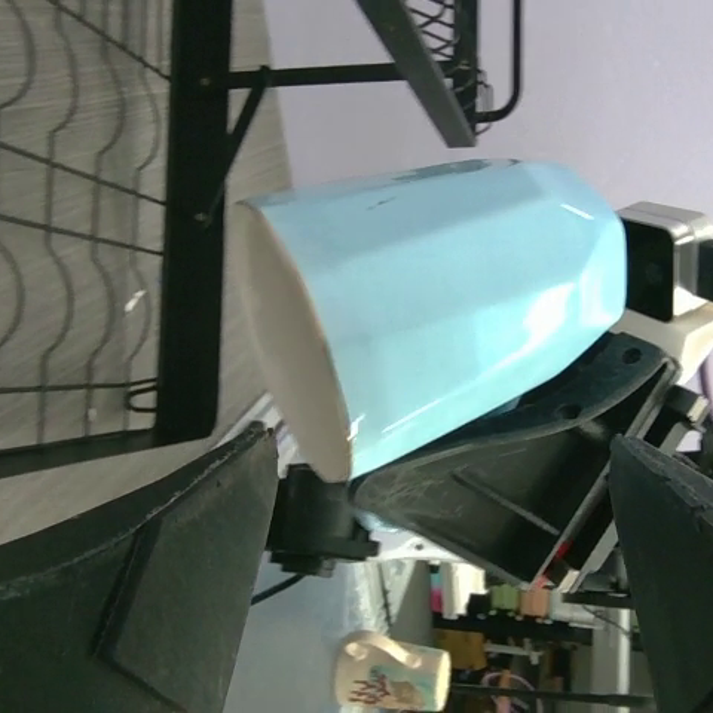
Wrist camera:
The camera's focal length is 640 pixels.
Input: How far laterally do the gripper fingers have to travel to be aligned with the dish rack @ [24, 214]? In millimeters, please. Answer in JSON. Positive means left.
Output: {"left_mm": 243}
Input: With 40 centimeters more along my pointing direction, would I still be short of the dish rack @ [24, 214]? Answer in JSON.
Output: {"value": false}
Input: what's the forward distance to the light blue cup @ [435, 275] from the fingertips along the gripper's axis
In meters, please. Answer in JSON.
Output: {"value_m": 0.037}
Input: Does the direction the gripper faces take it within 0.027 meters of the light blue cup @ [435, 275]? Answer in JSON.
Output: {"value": true}
